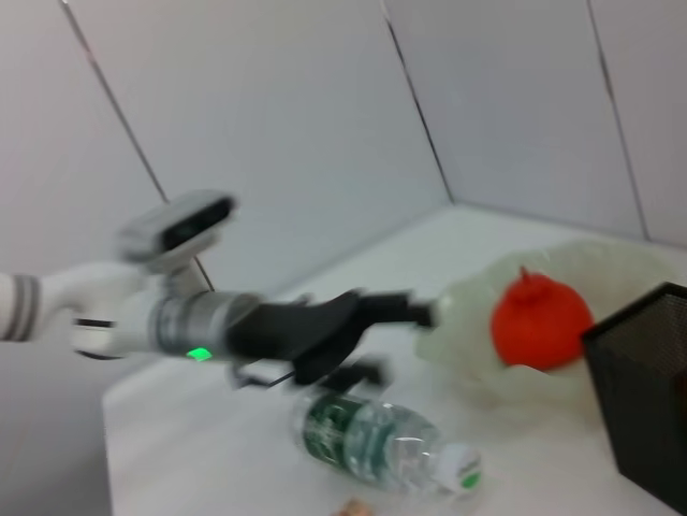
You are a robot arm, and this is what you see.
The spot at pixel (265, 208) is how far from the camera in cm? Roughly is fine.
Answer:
96 cm from the camera.
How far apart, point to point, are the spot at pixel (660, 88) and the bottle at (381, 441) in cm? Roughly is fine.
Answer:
About 40 cm.
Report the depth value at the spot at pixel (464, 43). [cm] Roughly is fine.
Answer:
82 cm, roughly.
